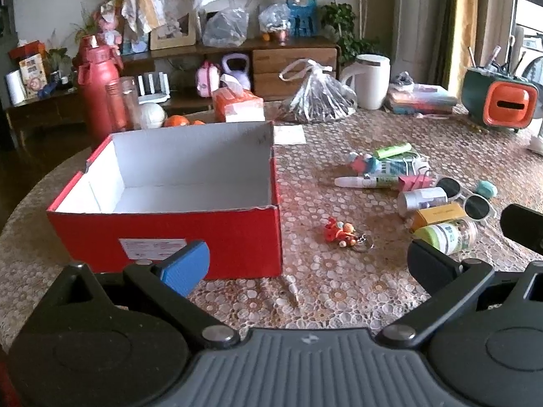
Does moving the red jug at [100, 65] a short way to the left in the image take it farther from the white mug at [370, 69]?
Yes.
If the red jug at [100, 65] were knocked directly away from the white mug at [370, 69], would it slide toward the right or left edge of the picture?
Left.
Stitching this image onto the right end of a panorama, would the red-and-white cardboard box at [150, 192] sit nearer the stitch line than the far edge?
Yes.
